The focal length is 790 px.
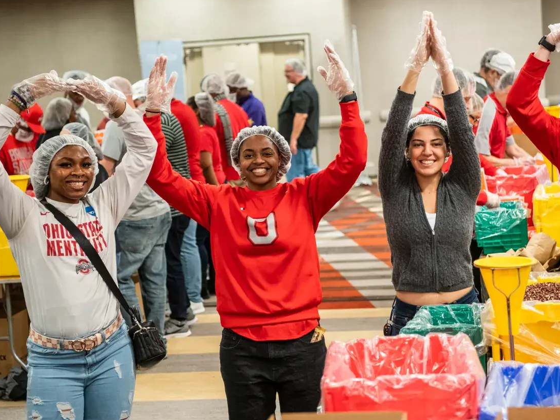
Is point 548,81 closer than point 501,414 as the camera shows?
No

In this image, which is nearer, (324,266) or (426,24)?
(426,24)

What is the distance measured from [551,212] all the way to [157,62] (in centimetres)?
279

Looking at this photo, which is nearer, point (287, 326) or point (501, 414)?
point (501, 414)

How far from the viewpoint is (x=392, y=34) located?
45.3ft

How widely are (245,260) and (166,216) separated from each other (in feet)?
8.93

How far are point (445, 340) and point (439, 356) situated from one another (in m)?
0.05

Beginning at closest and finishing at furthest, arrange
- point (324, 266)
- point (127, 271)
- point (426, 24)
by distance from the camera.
point (426, 24), point (127, 271), point (324, 266)

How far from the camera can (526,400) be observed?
6.12 feet

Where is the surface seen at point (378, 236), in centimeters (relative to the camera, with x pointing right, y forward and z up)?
(113, 902, -31)

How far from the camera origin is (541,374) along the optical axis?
6.15 ft

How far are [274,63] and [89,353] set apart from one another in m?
10.8

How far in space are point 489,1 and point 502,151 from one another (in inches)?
343

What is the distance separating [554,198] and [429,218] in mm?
2060

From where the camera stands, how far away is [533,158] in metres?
5.73

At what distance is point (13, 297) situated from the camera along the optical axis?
5397 mm

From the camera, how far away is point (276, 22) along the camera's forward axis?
507 inches

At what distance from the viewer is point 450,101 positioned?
2803 mm

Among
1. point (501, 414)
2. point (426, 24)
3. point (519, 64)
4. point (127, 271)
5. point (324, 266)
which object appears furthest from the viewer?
point (519, 64)

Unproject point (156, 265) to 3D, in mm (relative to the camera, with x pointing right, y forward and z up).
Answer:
(-831, 5356, -372)

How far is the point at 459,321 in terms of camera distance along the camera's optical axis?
2.59 meters

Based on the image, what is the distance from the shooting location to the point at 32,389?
2.71 metres

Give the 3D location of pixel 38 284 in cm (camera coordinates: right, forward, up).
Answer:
(-83, 274, -26)
